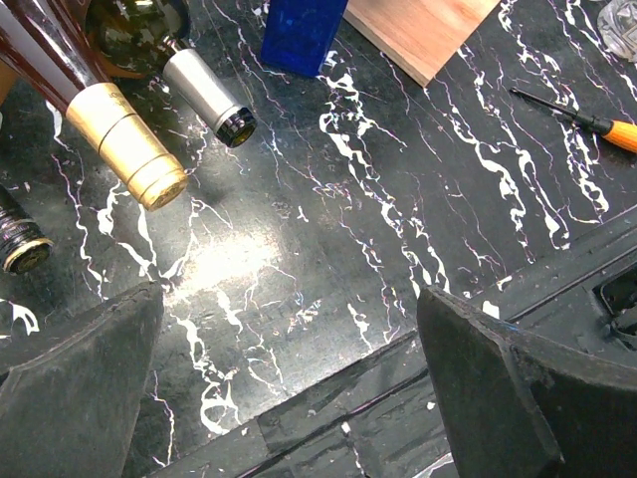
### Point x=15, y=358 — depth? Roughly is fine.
~3 in

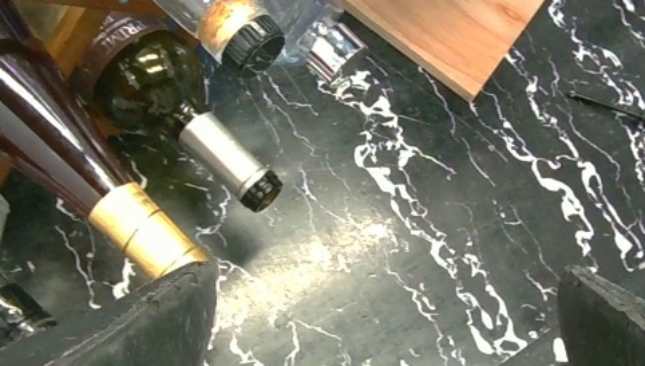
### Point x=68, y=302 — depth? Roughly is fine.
~16 in

